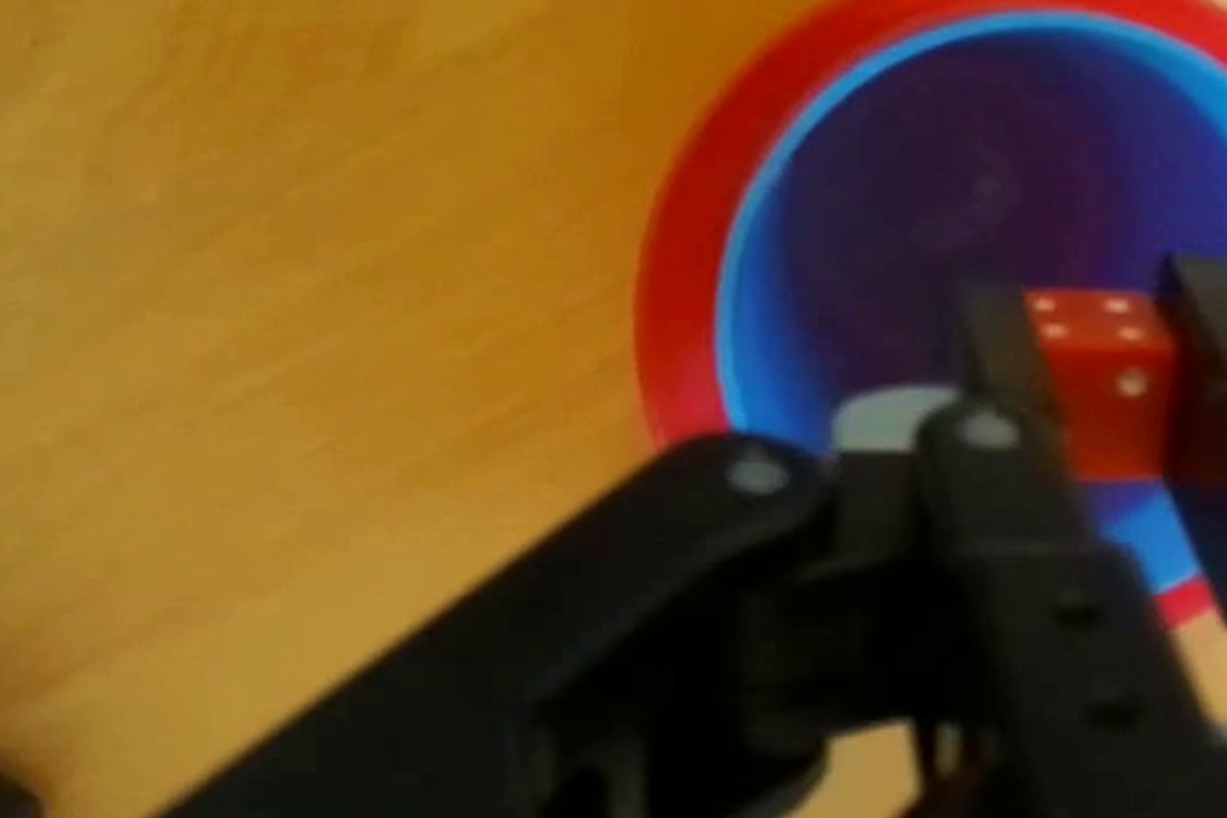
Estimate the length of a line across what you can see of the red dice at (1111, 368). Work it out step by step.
True size ≈ 2.0 cm
Edges: (1092, 290), (1140, 480)
Size in the image = √((1140 - 1092)² + (480 - 290)²) = 196 px
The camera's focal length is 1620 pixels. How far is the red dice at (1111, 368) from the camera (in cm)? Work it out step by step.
Depth = focal length · true size / size in the image = 1620 · 2.0 / 196 = 16.5 cm
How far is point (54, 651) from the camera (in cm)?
30.8
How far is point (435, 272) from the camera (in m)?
0.30
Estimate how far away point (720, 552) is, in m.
0.11
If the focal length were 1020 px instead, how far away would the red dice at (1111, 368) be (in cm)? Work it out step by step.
Depth = focal length · true size / size in the image = 1020 · 2.0 / 196 = 10.4 cm
